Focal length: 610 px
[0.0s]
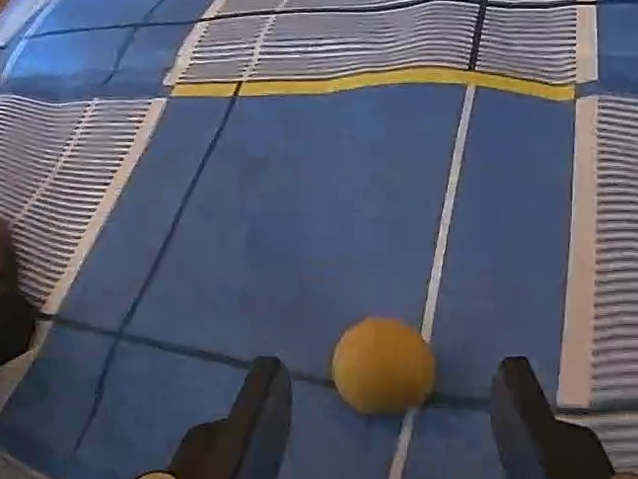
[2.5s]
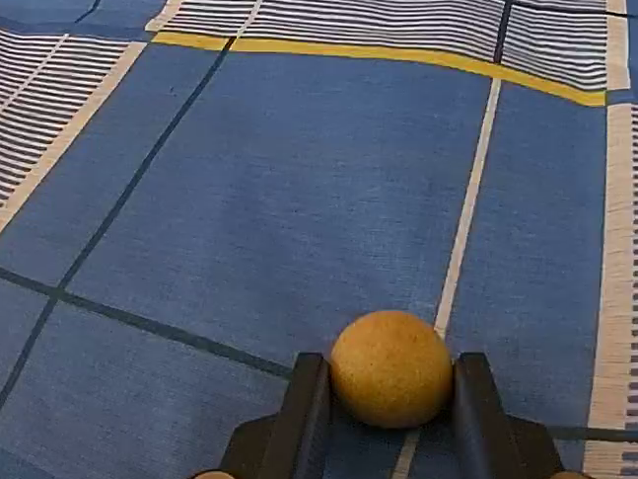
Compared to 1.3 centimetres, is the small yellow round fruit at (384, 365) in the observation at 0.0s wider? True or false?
True.
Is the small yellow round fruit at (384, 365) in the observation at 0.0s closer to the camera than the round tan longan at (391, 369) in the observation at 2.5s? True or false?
False.
